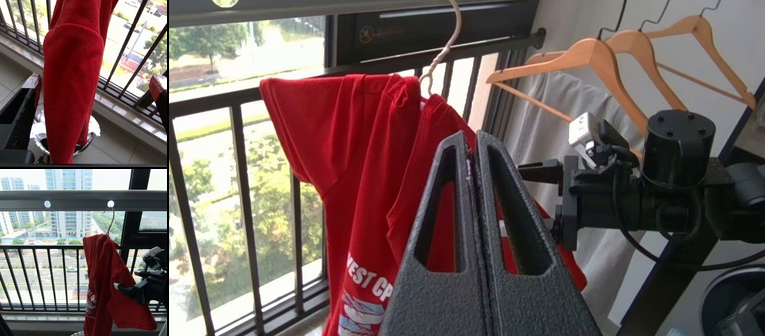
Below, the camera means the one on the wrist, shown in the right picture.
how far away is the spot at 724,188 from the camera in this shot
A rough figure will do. Approx. 40 cm
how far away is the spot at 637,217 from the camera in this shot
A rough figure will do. Approx. 43 cm
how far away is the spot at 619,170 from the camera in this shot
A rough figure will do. Approx. 42 cm
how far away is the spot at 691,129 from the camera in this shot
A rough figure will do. Approx. 38 cm
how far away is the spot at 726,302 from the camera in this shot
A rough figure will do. Approx. 151 cm
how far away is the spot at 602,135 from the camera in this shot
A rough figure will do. Approx. 43 cm
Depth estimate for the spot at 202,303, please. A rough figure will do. Approx. 108 cm
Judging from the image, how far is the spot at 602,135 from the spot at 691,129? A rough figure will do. Approx. 8 cm
